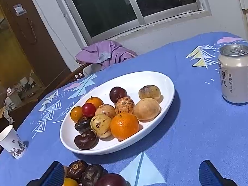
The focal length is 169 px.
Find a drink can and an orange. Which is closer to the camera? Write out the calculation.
Drink can: pixel (236, 73), depth ≈ 21.4 cm
Orange: pixel (124, 125), depth ≈ 26.1 cm
Depths: 21.4 < 26.1
Answer: drink can
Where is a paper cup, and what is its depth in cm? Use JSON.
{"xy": [11, 142], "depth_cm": 38.0}
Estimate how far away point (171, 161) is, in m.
0.226
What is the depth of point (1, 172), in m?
0.378
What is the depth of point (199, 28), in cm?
115.9
